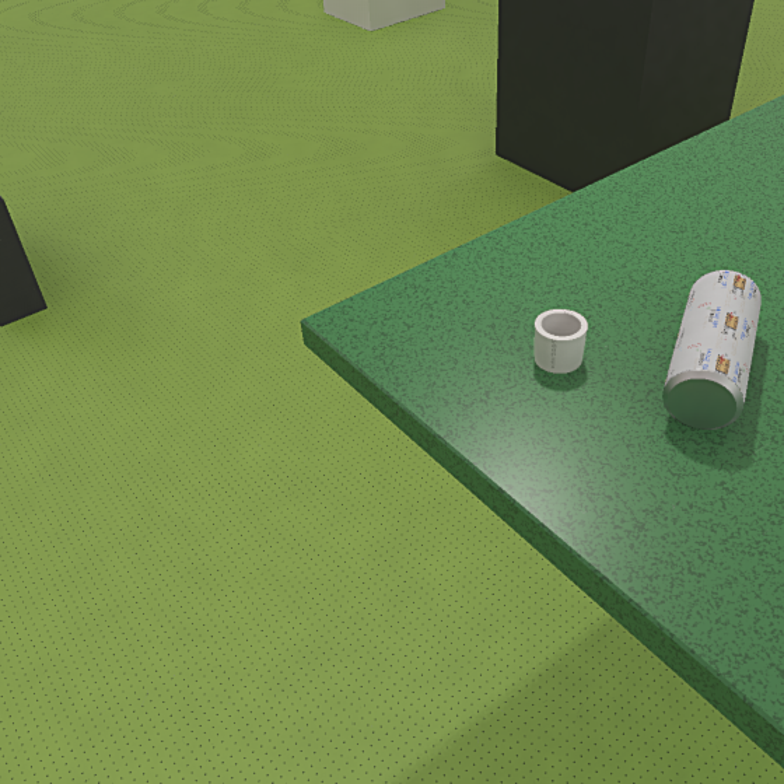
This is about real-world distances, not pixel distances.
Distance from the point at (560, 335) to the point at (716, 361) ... 0.132 meters
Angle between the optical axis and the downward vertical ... 49 deg
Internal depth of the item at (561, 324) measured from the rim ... 0.027 meters
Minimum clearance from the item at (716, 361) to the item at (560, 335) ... 0.064 meters
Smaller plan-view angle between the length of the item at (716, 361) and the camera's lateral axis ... 67 deg
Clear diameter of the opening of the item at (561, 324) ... 0.030 meters
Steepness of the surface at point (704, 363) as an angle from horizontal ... 9 deg
